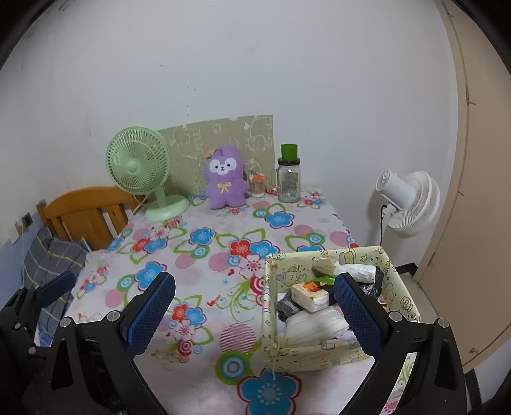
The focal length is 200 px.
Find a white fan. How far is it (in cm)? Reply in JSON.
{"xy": [414, 196], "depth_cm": 56.8}
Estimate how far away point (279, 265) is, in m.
0.292
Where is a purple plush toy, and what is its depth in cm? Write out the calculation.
Position in the image: (226, 188)
Endpoints: (205, 178), (242, 174)
Span in the image = √((242 - 205)² + (178 - 174)²) = 37 px
Physical span ≈ 12.6 cm
Depth = focal length · physical span / span in the image = 200 · 12.6 / 37 = 68.1 cm
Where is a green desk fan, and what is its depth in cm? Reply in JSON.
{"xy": [137, 152], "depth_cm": 45.4}
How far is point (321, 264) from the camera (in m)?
0.263
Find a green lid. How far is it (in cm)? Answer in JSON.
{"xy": [290, 150], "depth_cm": 56.5}
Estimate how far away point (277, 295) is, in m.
0.316
